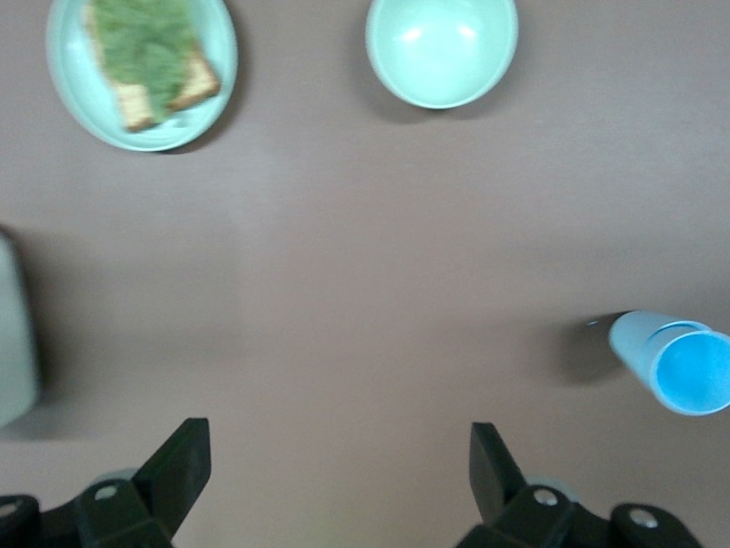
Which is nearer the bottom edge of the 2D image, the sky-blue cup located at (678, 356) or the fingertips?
The fingertips

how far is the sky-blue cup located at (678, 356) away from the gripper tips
About 0.441 meters

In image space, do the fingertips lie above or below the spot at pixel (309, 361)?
Below

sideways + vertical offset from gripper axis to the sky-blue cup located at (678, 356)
Right: 0.331 meters, down: 0.044 meters

